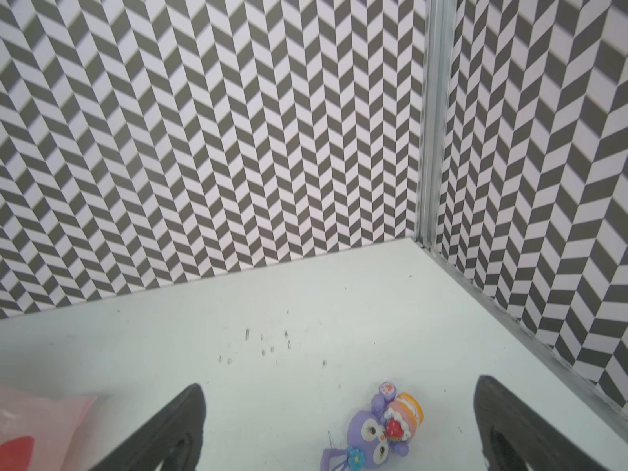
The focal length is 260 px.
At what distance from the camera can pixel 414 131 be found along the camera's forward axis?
47.3cm

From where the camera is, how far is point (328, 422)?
0.751 ft

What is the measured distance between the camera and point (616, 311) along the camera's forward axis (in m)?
0.239

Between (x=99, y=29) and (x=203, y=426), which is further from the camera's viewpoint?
(x=99, y=29)

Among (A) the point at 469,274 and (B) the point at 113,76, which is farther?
(A) the point at 469,274

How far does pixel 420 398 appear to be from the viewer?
233mm

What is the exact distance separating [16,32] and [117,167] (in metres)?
0.162

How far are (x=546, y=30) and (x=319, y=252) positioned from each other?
0.417 metres

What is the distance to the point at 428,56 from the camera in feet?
1.362

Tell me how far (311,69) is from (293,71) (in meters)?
0.029

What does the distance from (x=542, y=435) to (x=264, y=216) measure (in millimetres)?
457

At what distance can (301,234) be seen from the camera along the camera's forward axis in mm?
511

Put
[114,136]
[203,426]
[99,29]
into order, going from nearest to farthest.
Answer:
[203,426], [99,29], [114,136]

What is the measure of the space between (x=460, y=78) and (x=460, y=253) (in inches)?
10.27

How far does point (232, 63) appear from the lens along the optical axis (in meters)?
0.396

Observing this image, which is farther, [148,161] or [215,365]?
[148,161]

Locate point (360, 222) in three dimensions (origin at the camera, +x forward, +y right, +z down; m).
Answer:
(0.522, 0.097, -0.023)

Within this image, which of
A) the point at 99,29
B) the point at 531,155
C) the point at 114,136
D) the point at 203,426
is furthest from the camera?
the point at 114,136

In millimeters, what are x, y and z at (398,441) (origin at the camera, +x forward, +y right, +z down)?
(190, 64, 146)

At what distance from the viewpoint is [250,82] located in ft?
1.342

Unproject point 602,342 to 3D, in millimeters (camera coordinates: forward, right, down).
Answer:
(253, 300, 104)

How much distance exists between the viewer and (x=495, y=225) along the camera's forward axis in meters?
0.370

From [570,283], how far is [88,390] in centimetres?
54.9
